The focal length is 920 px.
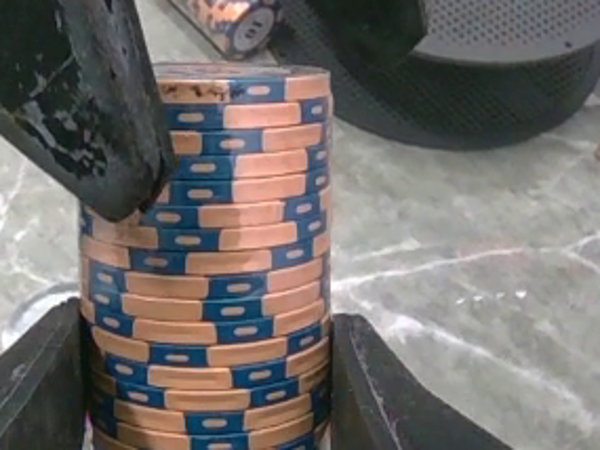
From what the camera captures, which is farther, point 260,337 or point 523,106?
point 523,106

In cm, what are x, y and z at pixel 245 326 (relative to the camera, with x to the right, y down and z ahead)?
(-0.8, 1.4, 12.9)

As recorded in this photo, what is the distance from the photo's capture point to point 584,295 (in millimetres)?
438

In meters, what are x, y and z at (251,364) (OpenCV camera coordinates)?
(-0.007, 0.020, 0.130)

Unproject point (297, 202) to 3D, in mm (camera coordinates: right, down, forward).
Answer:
(-1, -3, 131)

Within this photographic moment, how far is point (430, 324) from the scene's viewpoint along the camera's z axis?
421 millimetres

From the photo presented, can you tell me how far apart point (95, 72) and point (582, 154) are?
0.420 m

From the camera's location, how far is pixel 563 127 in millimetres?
494

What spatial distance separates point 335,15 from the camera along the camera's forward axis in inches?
6.65

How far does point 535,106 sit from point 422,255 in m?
0.109

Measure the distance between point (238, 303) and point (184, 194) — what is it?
0.017m

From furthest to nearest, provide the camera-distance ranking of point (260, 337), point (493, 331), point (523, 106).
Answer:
1. point (523, 106)
2. point (493, 331)
3. point (260, 337)

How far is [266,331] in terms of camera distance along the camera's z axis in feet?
0.428

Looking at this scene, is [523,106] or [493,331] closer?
[493,331]

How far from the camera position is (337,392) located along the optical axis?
0.139m

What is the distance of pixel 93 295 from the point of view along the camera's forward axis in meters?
0.134

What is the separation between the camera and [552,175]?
0.476 m

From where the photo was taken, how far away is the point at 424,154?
0.475 meters

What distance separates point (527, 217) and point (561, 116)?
0.070m

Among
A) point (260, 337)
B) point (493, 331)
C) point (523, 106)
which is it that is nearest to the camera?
point (260, 337)

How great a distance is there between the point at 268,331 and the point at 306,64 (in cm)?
37.8

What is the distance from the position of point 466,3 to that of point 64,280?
23.1 centimetres
